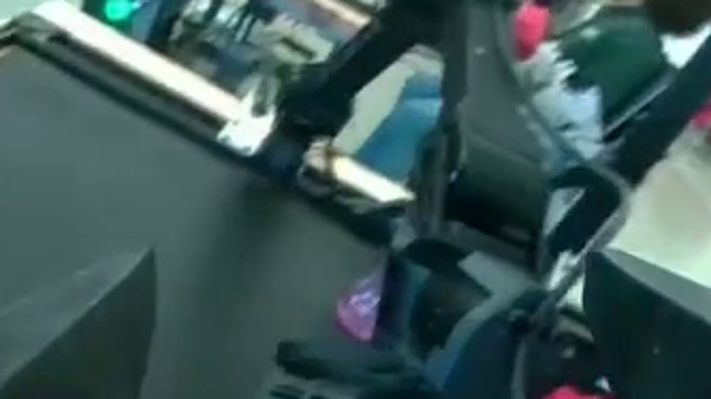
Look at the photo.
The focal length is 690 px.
depth reading for pixel (x=18, y=158): 26.1 in
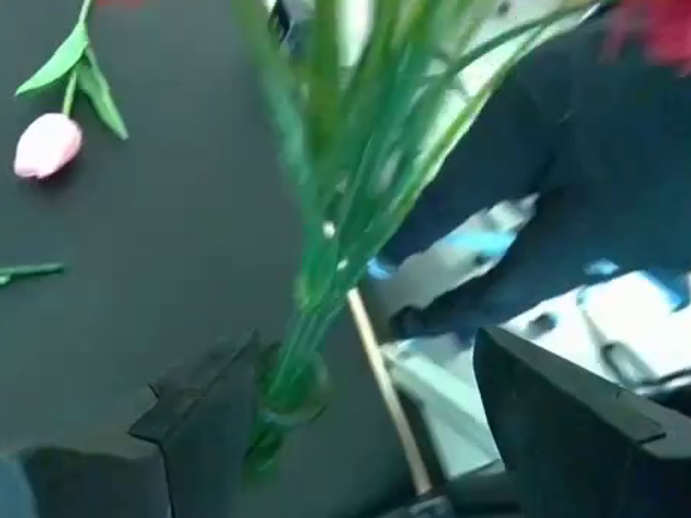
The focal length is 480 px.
depth reading for pixel (x=6, y=85): 13.7 in
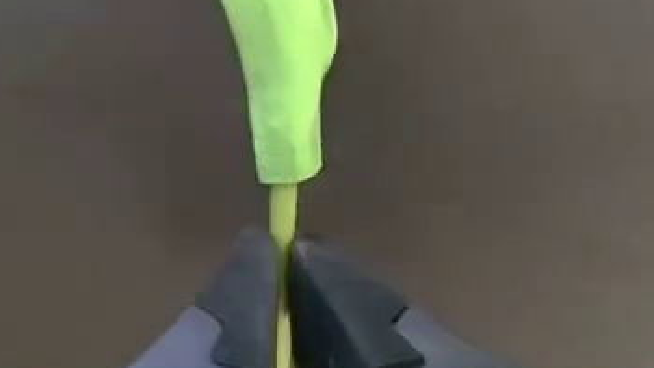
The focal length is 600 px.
depth reading for pixel (x=13, y=0): 5.7 in
